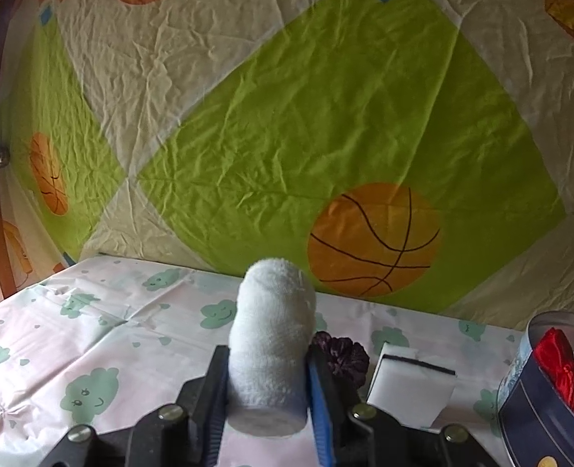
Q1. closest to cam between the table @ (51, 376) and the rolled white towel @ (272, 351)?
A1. The rolled white towel

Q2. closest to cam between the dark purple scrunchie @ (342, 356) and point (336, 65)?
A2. The dark purple scrunchie @ (342, 356)

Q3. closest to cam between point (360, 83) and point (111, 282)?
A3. Point (360, 83)

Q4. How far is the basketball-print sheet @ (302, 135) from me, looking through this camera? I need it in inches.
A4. 12.1 inches

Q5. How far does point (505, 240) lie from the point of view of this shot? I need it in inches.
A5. 11.6 inches

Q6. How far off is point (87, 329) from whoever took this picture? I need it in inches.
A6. 10.4 inches

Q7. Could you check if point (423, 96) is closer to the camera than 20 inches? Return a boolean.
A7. True

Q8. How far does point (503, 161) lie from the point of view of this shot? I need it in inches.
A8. 10.2 inches

